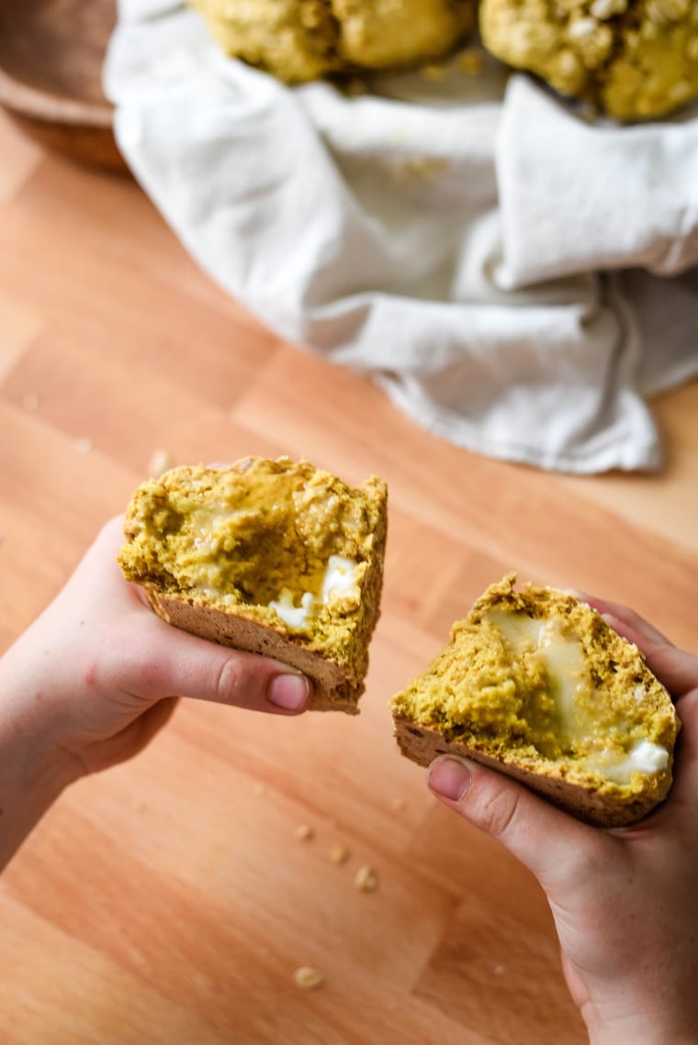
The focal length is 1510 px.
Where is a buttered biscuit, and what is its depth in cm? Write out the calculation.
Location: (546, 705)
Edges: (440, 655), (669, 761)
Size in the image = √((669 − 440)² + (761 − 655)²) = 252 px
Real size ≈ 7.2 cm
Depth = focal length × real size / size in the image = 1510 × 7.2 / 252 = 43.1 cm
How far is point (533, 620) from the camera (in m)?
0.444
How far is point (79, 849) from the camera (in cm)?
55.8
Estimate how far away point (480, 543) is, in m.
0.611
